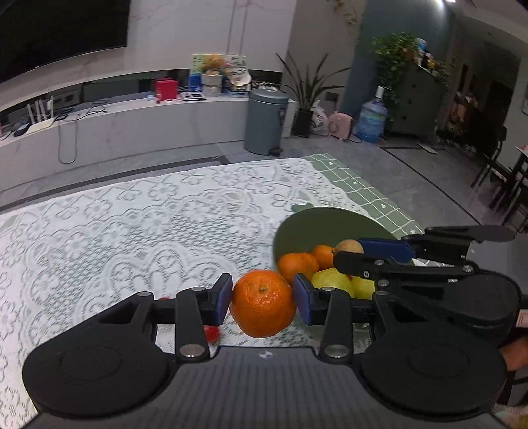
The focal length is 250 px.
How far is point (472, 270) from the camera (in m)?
0.105
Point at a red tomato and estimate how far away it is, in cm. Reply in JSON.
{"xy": [211, 331], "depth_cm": 24.7}
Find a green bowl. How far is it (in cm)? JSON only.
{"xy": [310, 227], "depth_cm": 35.4}
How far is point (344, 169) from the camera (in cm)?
66.0
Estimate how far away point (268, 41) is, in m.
1.499
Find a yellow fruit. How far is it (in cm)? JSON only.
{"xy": [330, 277], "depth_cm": 27.9}
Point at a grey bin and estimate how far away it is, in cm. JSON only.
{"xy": [266, 112], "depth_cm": 139.6}
